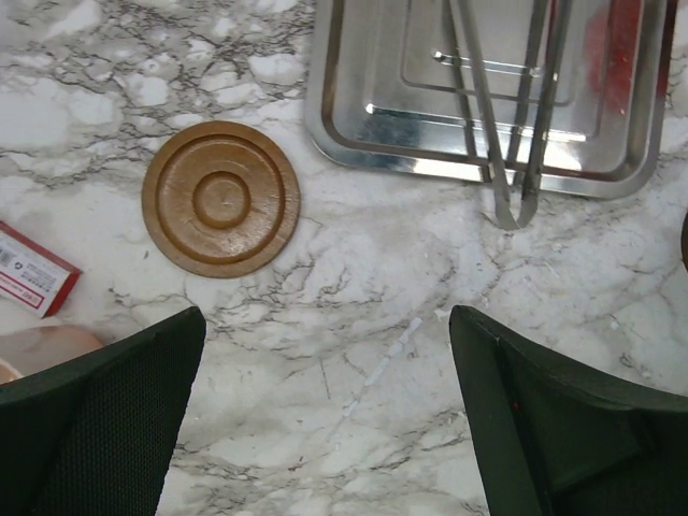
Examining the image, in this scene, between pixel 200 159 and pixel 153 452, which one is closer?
pixel 153 452

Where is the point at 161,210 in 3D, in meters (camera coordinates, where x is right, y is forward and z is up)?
(-0.130, 0.292, 0.037)

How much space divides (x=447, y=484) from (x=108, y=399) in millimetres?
291

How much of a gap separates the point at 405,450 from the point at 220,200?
22.7cm

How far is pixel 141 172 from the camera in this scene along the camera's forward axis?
30.0cm

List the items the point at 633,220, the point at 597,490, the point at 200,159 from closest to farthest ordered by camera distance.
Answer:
the point at 597,490
the point at 200,159
the point at 633,220

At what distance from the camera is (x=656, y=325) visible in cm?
31.6

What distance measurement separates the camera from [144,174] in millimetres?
300

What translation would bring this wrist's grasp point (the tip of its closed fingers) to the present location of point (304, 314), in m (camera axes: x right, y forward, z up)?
(-0.024, 0.157, -0.018)

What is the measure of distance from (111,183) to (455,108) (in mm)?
254

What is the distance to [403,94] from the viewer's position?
306 millimetres

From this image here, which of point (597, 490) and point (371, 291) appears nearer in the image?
point (597, 490)

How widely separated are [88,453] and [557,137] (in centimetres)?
33.4

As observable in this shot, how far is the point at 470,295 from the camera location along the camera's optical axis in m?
0.31

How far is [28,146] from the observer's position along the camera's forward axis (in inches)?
11.69

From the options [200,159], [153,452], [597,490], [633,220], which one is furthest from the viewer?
[633,220]

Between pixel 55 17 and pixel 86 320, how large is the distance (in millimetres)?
217

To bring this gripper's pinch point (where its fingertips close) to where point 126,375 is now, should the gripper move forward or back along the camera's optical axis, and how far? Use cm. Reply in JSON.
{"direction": "back", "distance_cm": 5.3}

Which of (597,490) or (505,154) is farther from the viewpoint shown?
(505,154)

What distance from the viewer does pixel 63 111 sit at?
297mm

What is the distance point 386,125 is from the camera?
30.6 cm

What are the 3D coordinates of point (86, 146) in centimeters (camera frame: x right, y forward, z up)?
(-18.7, 29.8, 8.4)

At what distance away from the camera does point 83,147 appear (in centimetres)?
29.8

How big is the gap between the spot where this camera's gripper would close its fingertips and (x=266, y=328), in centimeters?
16.7

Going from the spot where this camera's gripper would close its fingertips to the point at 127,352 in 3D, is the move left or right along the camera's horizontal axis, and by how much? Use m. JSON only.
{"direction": "left", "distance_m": 0.045}

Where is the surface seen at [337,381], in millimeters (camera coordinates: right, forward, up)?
(-8, 308, -86)

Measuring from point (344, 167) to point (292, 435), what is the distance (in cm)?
20.0
